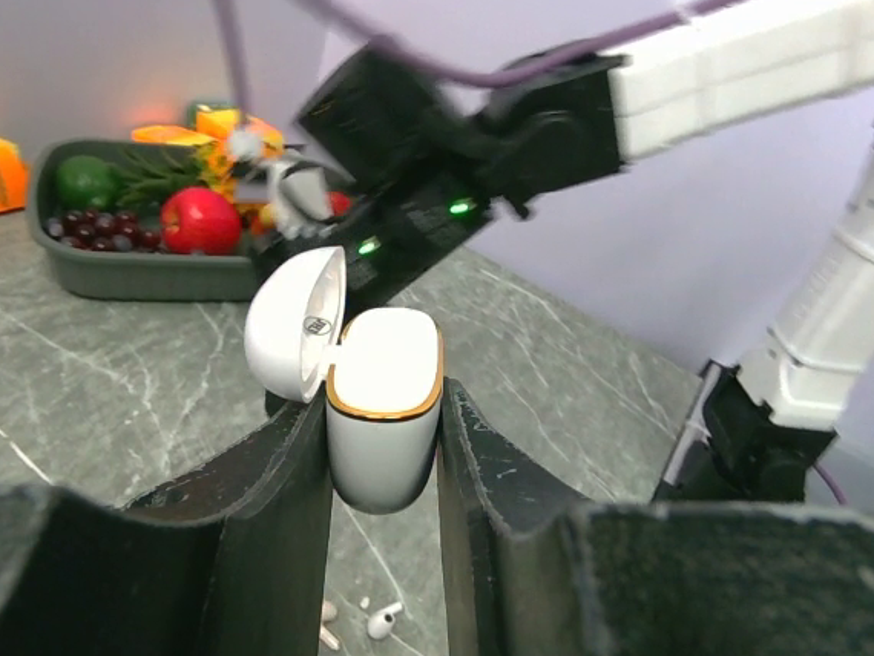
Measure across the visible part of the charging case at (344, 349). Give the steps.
Real size ≈ 5.1 cm
Opposite edges: (283, 263), (430, 469)
Apparent size = √((430 - 283)² + (469 - 263)²) = 253 px
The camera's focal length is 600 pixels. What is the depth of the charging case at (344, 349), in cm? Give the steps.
Distance = focal length × real size / apparent size = 600 × 5.1 / 253 = 12.1 cm
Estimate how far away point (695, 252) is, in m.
0.733
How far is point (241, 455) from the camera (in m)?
0.093
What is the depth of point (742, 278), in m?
0.715
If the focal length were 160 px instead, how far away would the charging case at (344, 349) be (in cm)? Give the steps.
Distance = focal length × real size / apparent size = 160 × 5.1 / 253 = 3.2 cm
